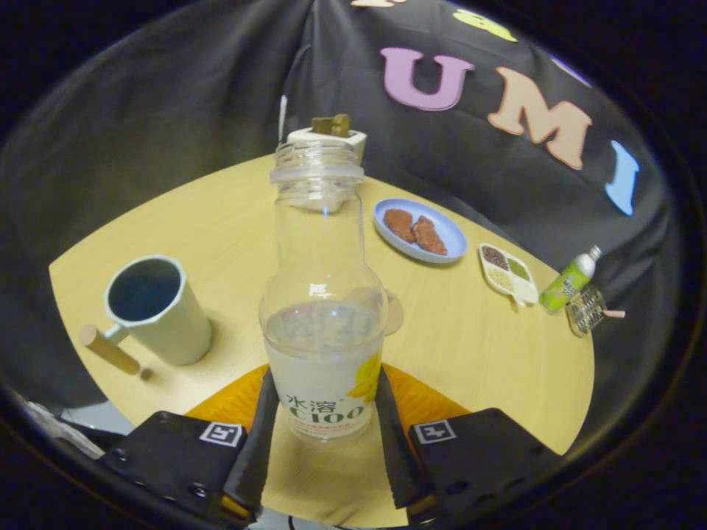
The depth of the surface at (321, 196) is 3 in.
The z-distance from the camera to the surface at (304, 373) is 4 in.
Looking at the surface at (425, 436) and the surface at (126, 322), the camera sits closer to the surface at (425, 436).
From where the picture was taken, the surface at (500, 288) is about 16 in away.
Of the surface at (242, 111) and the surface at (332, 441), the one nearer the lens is the surface at (332, 441).
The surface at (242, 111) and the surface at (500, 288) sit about 38 in from each other.
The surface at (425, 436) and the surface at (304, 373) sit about 2 in from each other.
